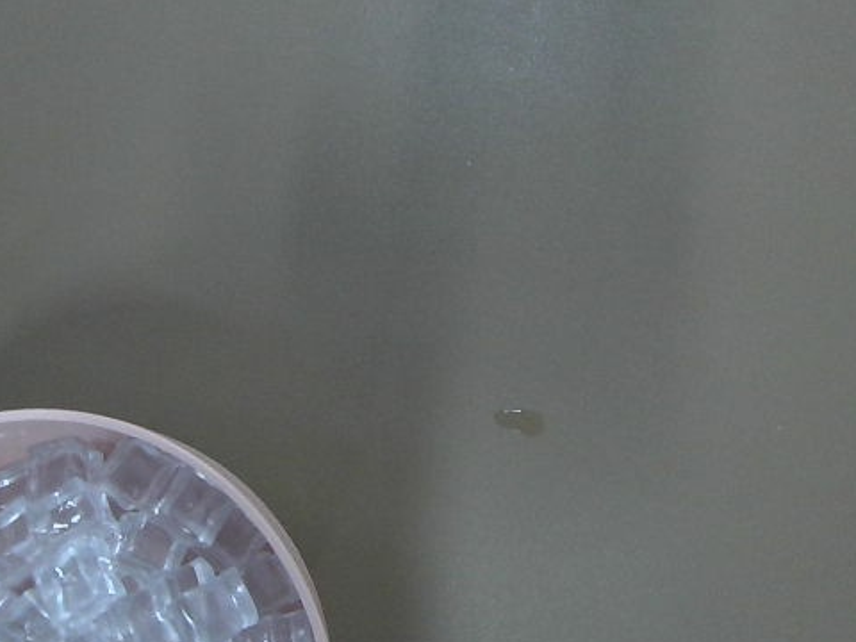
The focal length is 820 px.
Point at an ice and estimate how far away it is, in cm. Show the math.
Location: (136, 469)
Edge pixels: (107, 458), (161, 490)
Apparent size = √((161 − 107)² + (490 − 458)²) = 63 px
True size ≈ 2.4 cm
Distance from the camera = focal length × true size / apparent size = 820 × 2.4 / 63 = 31.2 cm
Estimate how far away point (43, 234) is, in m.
0.382
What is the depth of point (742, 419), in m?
0.356
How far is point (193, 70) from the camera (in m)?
0.381
